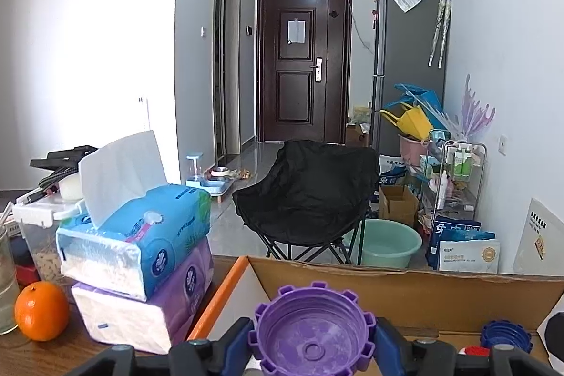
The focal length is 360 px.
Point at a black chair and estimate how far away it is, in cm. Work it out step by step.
Location: (311, 197)
Edges: (234, 191), (369, 209)
Size in the image = √((369 - 234)² + (209 - 191)²) = 136 px
True size ≈ 54.1 cm
Distance = focal length · true size / size in the image = 360 · 54.1 / 136 = 143.2 cm
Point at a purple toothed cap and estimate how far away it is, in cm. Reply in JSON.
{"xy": [313, 342], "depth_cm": 14.8}
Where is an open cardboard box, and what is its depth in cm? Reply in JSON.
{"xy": [411, 285], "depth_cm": 31.0}
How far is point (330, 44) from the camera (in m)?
3.920
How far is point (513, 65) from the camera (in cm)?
133.3
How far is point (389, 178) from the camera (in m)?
2.528
